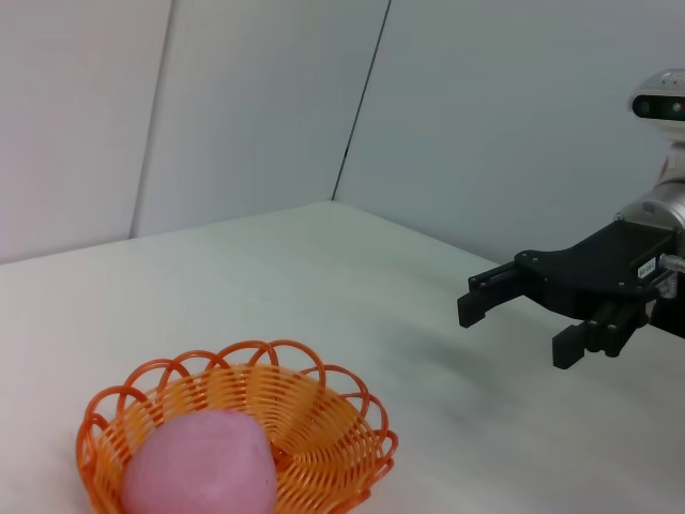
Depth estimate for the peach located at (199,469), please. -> 9.8 inches
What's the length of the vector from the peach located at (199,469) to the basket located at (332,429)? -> 4.5 inches
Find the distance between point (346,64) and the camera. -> 31.1 inches
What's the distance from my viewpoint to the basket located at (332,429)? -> 13.9 inches
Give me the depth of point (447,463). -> 15.3 inches
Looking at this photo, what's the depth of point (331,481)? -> 12.6 inches
